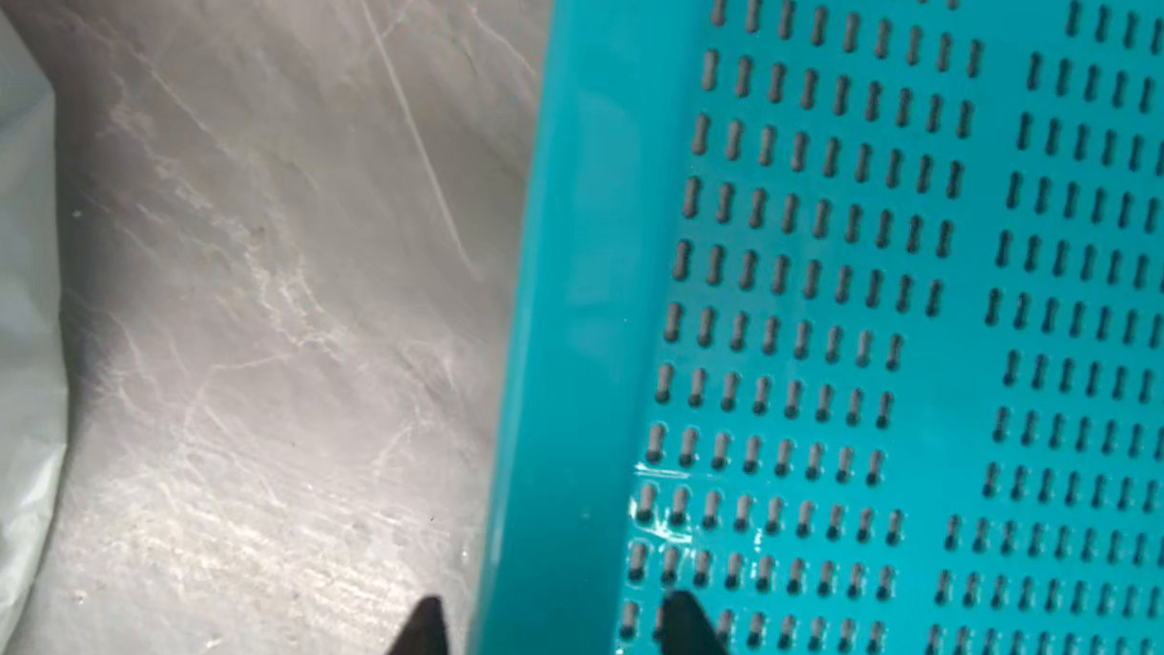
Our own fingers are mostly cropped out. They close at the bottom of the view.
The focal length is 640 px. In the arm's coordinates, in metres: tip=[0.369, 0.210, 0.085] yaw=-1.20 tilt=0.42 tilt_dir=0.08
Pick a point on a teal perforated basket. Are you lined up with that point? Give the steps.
Teal perforated basket: at (998, 367)
Spot straight below the gripper: (565, 632)
Offset right in the picture ≈ 0.125 m
Offset up in the picture ≈ 0.021 m
Picture right, in the arm's axes = (cos(yaw), sin(yaw)) = (cos(-1.20), sin(-1.20)) = (0.362, -0.932)
Picture up, in the arm's axes = (-sin(yaw), cos(yaw)) = (0.932, 0.362)
Move = offset right · picture right + offset up · picture up = 0.125 · (0.362, -0.932) + 0.021 · (0.932, 0.362) = (0.065, -0.109) m
Target = tip + move = (0.369, 0.210) + (0.065, -0.109) = (0.434, 0.101) m
Distance to move = √(0.065² + (-0.109)²) = 0.127 m
Lined up (within 0.02 m)? 0.127 ≥ 0.02, so no
